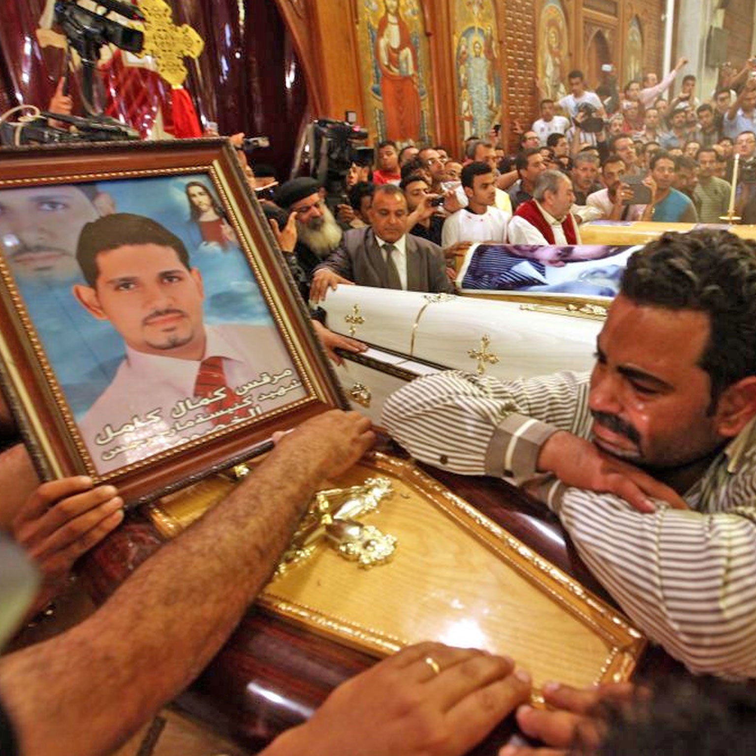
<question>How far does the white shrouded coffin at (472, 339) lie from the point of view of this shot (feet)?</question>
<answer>5.1 feet</answer>
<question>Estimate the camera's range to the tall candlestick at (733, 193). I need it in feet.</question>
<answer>11.4 feet</answer>
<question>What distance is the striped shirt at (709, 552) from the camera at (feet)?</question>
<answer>2.6 feet</answer>
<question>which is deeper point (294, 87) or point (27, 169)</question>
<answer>point (294, 87)</answer>
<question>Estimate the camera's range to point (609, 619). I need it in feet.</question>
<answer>2.8 feet</answer>
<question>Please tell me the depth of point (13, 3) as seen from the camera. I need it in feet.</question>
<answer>10.2 feet</answer>
